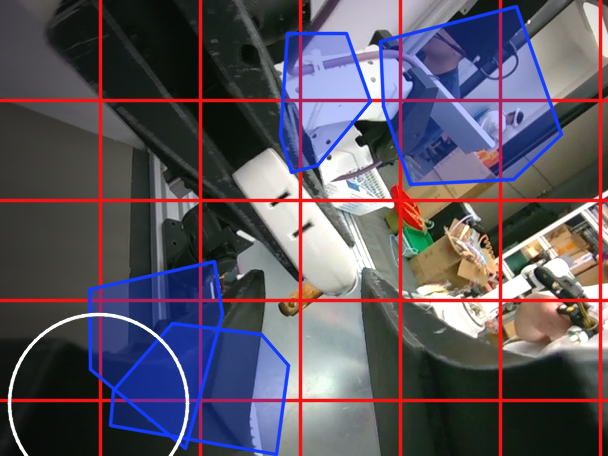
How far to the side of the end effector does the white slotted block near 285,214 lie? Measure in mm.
8 mm left

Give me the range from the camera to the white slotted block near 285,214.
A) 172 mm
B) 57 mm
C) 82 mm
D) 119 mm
D

